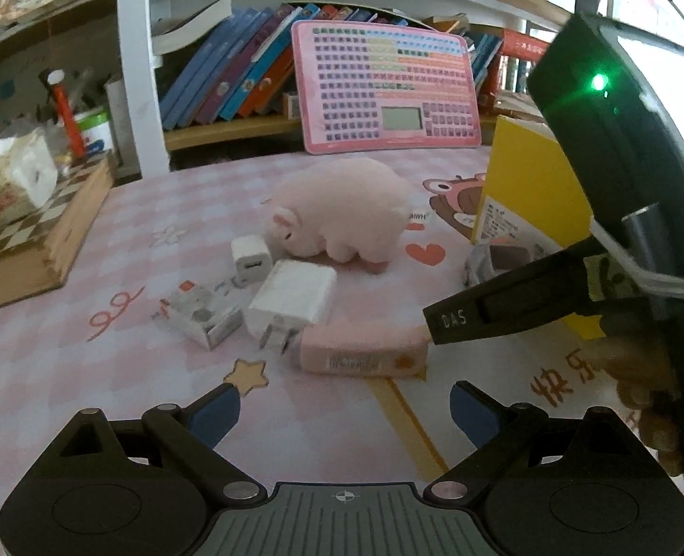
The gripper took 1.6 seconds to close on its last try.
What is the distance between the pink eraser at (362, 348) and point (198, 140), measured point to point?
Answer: I'd say 16.8 inches.
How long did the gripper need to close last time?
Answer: 1.6 seconds
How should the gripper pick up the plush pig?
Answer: Gently, around its soft body
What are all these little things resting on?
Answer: They are on a table with a pink and white checked cover.
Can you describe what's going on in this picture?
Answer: Black gripper jaws reach in over a table where a plush pig, white plug adapters and a small pink block are gathered. Another black device with a glowing green light pokes in from the right. Behind them are a pink board covered in small symbols and a shelf of books.
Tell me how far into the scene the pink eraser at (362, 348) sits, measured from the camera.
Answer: That's 7.1 inches.
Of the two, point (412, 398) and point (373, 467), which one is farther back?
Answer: It would be point (412, 398).
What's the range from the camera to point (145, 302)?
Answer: Depth: 9.3 inches.
